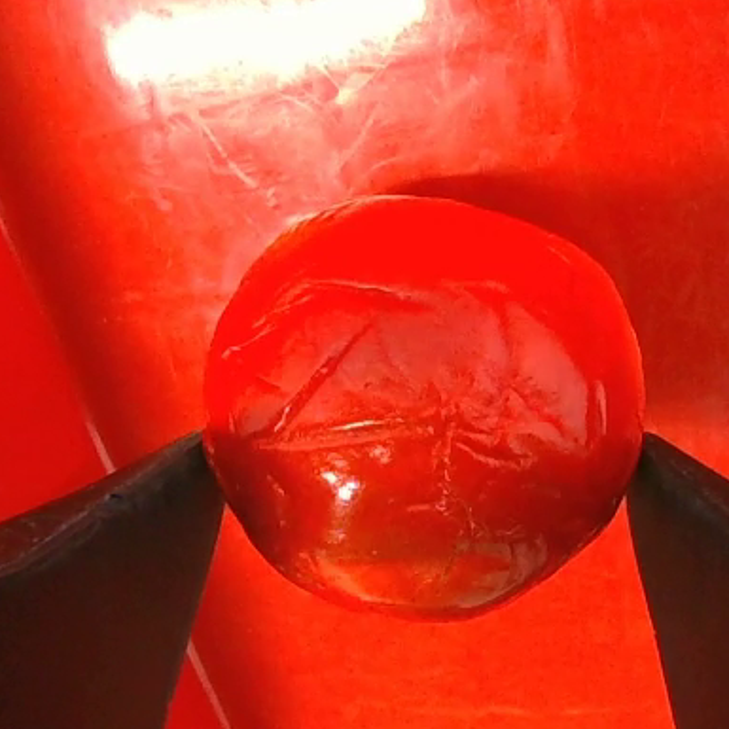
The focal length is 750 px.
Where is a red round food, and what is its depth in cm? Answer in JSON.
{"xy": [426, 381], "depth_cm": 11.3}
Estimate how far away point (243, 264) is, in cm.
17.1
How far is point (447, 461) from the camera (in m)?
0.114
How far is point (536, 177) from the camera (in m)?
0.152
